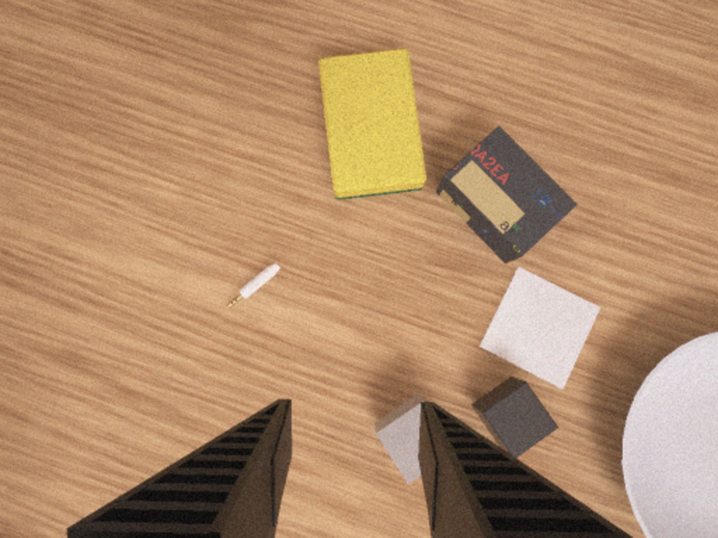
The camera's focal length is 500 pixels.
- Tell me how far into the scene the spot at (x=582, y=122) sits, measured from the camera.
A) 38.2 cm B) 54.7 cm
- A) 38.2 cm
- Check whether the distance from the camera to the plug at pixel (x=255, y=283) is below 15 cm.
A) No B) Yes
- A) No
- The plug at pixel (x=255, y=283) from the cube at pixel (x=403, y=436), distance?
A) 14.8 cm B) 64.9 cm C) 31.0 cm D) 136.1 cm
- A) 14.8 cm
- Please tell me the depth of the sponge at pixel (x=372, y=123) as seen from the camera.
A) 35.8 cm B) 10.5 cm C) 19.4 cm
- A) 35.8 cm
